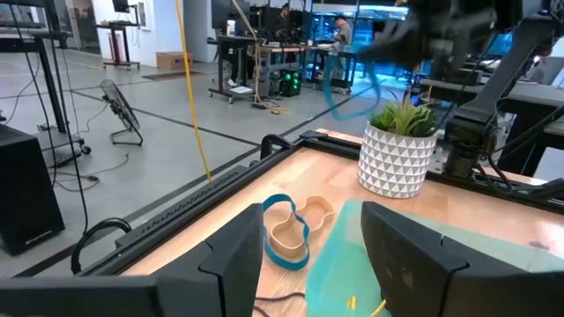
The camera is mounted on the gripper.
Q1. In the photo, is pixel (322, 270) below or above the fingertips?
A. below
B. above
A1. A

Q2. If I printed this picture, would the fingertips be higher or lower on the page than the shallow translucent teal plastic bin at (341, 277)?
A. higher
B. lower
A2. A

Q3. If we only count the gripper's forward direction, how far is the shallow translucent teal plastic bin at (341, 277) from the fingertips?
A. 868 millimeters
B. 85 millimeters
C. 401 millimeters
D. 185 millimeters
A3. D

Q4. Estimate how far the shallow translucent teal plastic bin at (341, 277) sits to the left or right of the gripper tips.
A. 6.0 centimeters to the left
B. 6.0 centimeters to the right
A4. B

